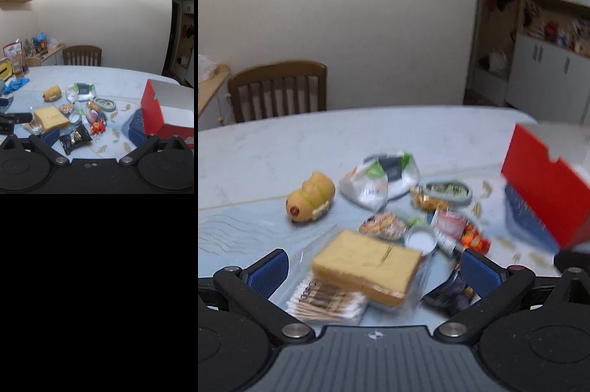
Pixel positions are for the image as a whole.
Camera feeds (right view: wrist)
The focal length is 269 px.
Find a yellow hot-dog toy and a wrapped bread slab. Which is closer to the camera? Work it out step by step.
Yellow hot-dog toy: at (311, 196), depth ≈ 34.2 cm
Wrapped bread slab: at (369, 271), depth ≈ 25.8 cm
Comparison: 25.8 < 34.2
Answer: wrapped bread slab
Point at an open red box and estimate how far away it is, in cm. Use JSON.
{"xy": [571, 178], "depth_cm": 30.2}
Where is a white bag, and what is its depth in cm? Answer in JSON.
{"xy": [379, 178], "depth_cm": 38.3}
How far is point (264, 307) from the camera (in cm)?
6.9
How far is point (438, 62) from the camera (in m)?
1.328
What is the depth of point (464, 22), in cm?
121.1
